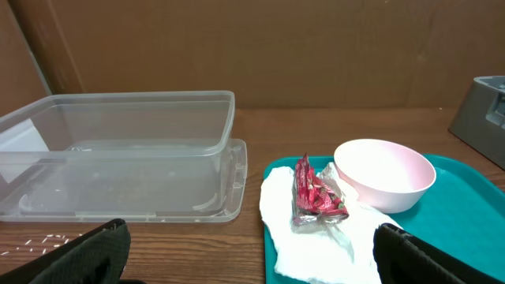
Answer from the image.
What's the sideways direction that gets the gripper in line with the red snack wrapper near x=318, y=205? right
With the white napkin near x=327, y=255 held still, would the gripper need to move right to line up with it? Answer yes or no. yes
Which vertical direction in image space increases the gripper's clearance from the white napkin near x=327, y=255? up
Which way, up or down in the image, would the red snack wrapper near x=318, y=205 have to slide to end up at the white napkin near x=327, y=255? down
